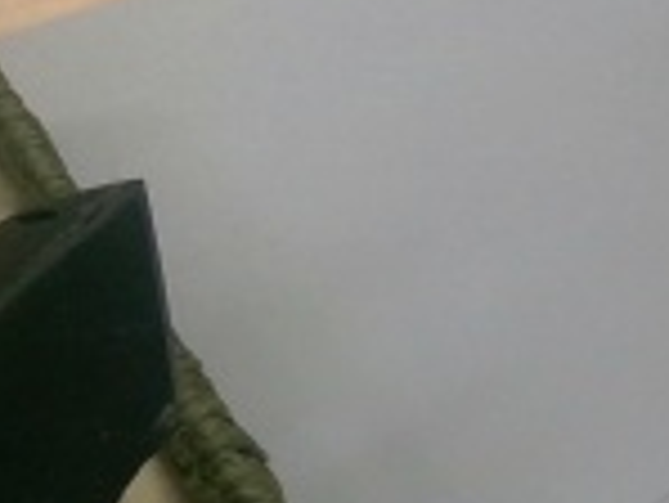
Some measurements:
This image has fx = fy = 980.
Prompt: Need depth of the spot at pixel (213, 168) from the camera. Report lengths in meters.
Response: 0.359 m.

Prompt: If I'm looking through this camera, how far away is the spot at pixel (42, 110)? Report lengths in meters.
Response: 0.381 m.

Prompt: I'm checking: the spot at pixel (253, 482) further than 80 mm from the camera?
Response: Yes.

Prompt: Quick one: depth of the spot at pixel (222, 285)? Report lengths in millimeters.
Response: 324 mm.

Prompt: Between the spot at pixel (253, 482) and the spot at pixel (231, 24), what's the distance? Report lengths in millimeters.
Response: 298 mm.

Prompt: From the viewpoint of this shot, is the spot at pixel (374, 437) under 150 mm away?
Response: No.

